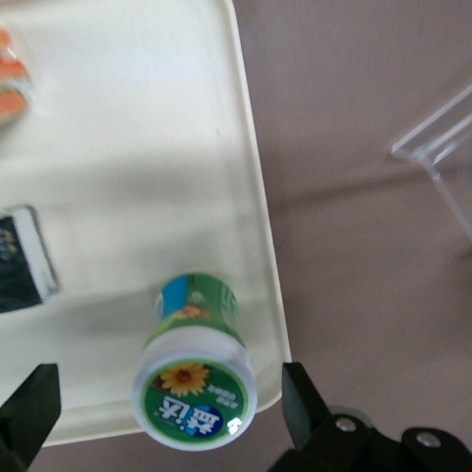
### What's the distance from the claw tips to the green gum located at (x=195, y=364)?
9 mm

